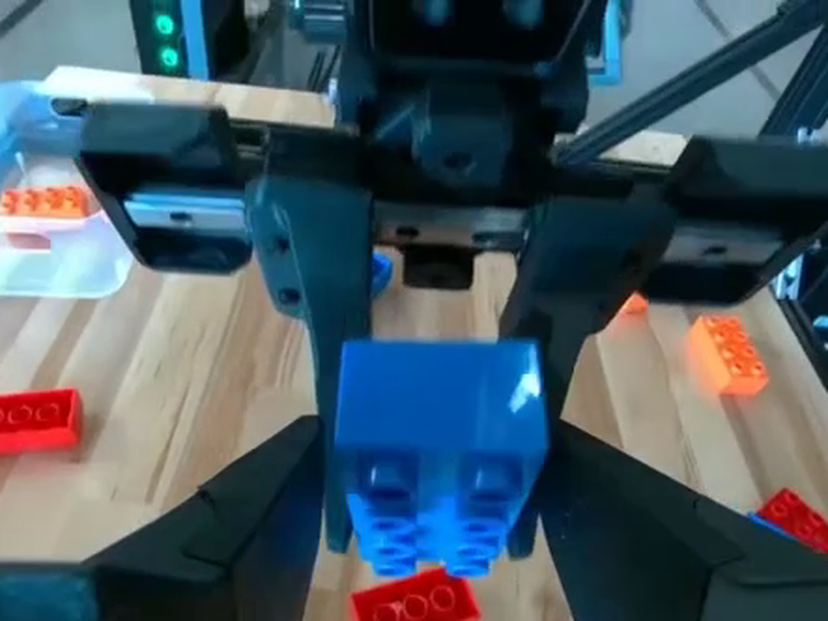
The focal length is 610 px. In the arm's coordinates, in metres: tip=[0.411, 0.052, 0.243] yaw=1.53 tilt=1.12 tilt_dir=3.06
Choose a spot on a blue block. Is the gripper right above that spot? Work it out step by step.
Blue block: at (434, 440)
Where the gripper would land: (439, 447)
Offset right in the picture ~ -0.005 m
Offset up in the picture ~ -0.012 m
Picture right, in the arm's axes = (cos(yaw), sin(yaw)) = (cos(1.53), sin(1.53)) = (0.041, 0.999)
Picture up, in the arm's axes = (-sin(yaw), cos(yaw)) = (-0.999, 0.041)
Move = offset right * picture right + offset up * picture up = -0.005 * (0.041, 0.999) + (-0.012) * (-0.999, 0.041) = (0.012, -0.005) m
New position = tip + move = (0.411, 0.052) + (0.012, -0.005) = (0.423, 0.047) m
Length of the move = sqrt(0.012**2 + (-0.005)**2) = 0.013 m
Lined up (within 0.02 m)? 0.013 < 0.02, so yes
